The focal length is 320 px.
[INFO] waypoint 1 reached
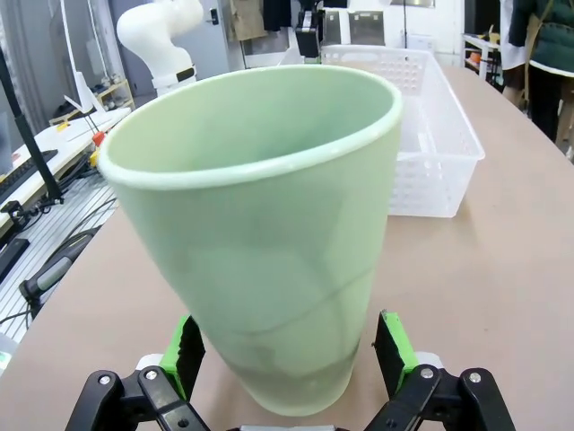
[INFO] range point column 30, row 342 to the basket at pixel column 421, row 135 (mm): 510
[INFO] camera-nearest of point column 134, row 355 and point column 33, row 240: point column 134, row 355
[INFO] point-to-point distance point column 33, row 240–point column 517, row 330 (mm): 852
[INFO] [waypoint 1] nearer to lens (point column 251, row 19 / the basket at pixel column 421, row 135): basket at pixel column 421, row 135
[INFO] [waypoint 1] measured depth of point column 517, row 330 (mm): 179
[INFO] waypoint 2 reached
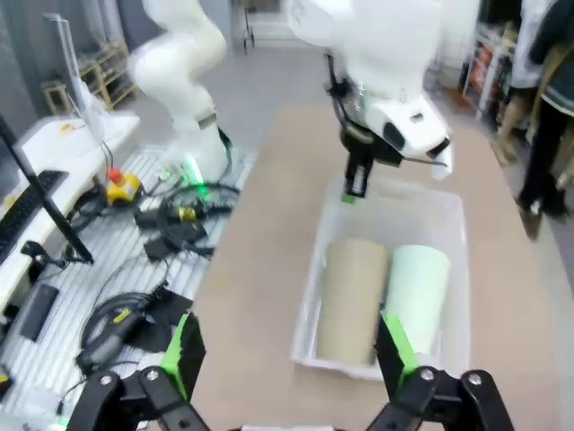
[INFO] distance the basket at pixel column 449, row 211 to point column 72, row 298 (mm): 803
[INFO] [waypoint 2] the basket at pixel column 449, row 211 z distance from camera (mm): 485
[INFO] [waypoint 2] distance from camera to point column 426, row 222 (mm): 533
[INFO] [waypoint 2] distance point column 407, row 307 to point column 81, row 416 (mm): 366
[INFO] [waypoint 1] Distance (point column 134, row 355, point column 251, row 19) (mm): 3943
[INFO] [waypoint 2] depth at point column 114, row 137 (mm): 964
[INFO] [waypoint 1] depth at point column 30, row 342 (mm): 213
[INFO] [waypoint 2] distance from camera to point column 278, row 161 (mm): 691
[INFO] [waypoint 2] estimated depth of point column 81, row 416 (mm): 71
